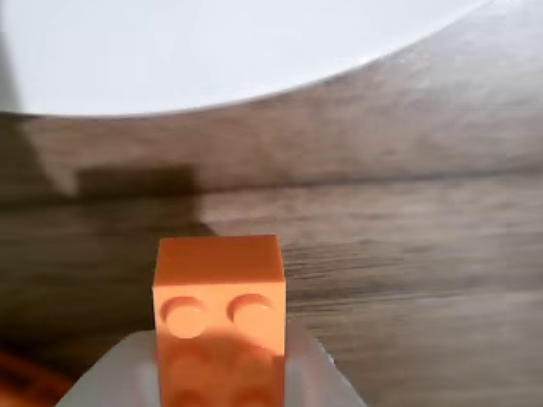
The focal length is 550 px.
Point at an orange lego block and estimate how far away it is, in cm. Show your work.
Position in the image: (221, 284)
Edge pixels: (158, 357), (283, 354)
Span in pixels = √((283 − 158)² + (357 − 354)²) = 125 px
Physical span ≈ 2.0 cm
Depth = focal length × physical span / span in pixels = 550 × 2.0 / 125 = 8.8 cm
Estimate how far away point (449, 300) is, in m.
0.118
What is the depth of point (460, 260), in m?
0.115
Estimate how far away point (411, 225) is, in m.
0.113
